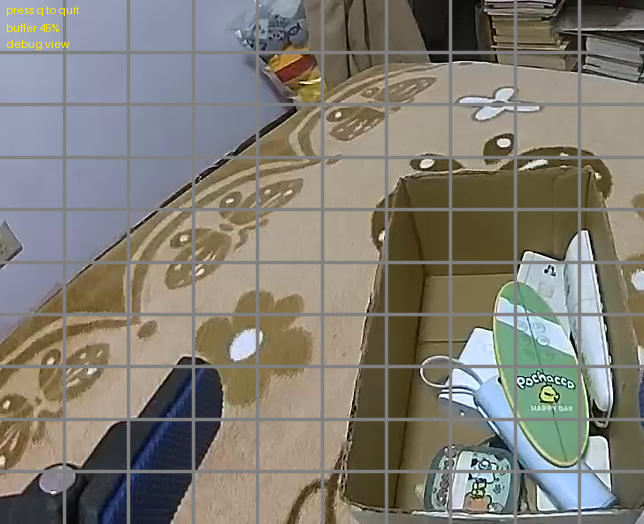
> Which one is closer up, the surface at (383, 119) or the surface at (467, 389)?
The surface at (467, 389)
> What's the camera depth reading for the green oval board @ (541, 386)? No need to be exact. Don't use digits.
Twelve inches
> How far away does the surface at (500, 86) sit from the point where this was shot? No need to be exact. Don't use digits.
Twenty-seven inches
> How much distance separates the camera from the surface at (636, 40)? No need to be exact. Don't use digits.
Forty-two inches
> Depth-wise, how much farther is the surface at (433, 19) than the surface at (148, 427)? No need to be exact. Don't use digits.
Fifty-one inches
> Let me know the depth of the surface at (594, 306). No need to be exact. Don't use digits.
Twelve inches
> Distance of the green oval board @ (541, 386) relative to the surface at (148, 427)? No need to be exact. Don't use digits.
Ten inches
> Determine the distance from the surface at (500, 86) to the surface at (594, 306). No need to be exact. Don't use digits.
Eighteen inches
